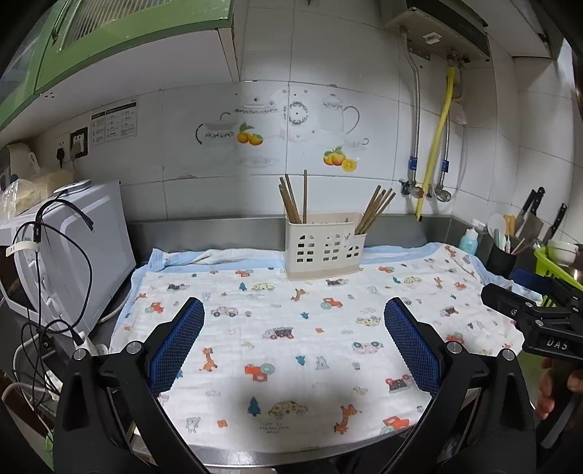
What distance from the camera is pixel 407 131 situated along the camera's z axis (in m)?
0.570

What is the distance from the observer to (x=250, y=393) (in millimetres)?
253

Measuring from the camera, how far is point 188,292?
447 mm

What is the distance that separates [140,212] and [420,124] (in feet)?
2.889

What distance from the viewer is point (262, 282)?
0.509m

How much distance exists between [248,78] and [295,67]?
0.123 m

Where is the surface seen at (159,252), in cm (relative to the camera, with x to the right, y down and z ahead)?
(-37.2, 4.6, 53.9)

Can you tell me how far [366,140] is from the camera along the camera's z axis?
565 mm

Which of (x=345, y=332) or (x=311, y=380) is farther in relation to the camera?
(x=345, y=332)

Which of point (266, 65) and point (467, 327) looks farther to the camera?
point (266, 65)

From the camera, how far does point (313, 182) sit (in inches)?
23.27

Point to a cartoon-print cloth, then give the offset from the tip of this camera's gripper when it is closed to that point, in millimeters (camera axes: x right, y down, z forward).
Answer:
[292,328], offset (-3, 132, 251)

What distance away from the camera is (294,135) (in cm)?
53.2

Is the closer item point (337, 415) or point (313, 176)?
point (337, 415)

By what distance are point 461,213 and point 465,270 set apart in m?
0.244

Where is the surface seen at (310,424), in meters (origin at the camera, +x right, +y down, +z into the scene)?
(0.021, 0.243, 0.212)

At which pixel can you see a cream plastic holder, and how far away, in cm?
(324,246), 50.0 cm

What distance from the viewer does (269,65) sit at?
441 mm

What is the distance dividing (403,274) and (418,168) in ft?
1.134
